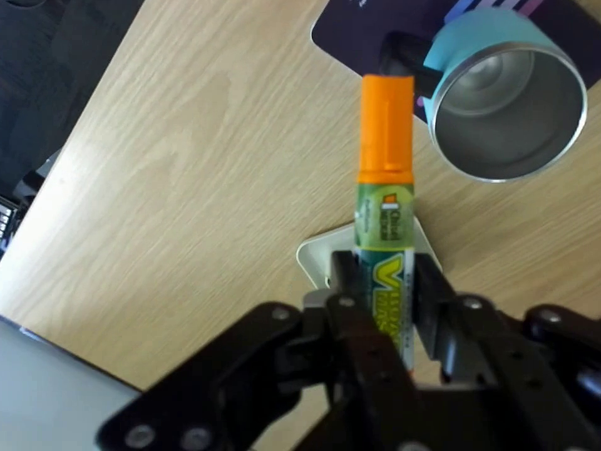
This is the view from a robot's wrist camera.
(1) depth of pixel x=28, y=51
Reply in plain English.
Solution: The depth is 52.0 inches.
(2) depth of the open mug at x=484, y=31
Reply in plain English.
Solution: The depth is 11.5 inches.
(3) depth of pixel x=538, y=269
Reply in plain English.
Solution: The depth is 19.9 inches.
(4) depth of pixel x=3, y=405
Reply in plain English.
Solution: The depth is 31.1 inches.
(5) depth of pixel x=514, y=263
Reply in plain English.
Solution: The depth is 19.8 inches.
